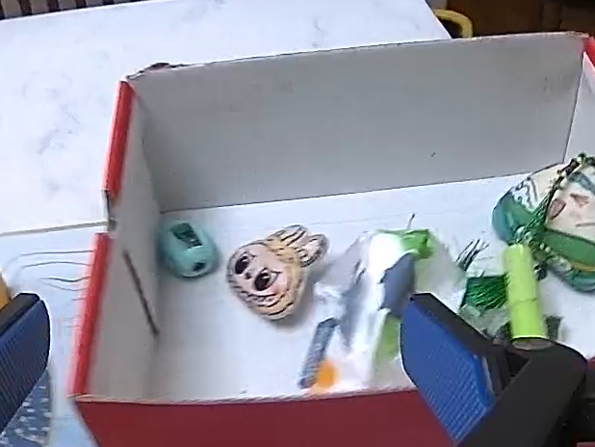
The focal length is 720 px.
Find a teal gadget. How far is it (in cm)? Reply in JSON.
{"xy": [188, 249], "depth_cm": 42.4}
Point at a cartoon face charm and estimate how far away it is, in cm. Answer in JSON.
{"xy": [272, 273], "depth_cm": 38.6}
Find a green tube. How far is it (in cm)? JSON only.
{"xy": [523, 292], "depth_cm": 33.1}
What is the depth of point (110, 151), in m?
0.359
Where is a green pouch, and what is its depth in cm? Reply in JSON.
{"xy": [561, 224], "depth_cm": 36.6}
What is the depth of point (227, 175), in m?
0.451
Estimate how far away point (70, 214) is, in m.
0.483
